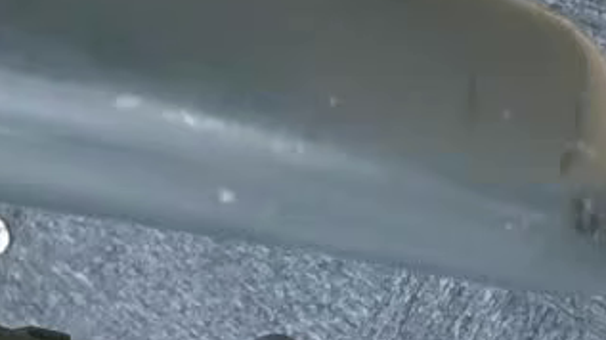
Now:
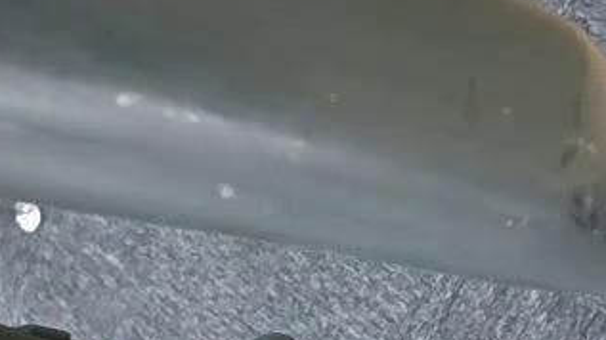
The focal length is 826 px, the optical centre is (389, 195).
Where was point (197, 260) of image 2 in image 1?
[165, 274]
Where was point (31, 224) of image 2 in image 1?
[0, 245]
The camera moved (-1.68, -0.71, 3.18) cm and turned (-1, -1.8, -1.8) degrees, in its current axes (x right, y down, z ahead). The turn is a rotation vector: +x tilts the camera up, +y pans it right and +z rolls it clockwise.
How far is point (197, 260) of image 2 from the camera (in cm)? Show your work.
Match in image 1: (165, 274)
Lens distortion: small
Without the rotation = (165, 274) rotated by (1, 1.8, 1.8) degrees = (191, 252)
Disparity in y = 252 - 260 = -8 px, too small to triangulate
Depth by eye ~ 94.3 cm
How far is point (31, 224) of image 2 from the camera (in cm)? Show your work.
Match in image 1: (0, 245)
Lens distortion: small
Without the rotation = (0, 245) rotated by (1, 1.8, 1.8) degrees = (30, 218)
Disparity in y = 218 - 224 = -6 px, too small to triangulate
Depth by eye ~ 104.7 cm
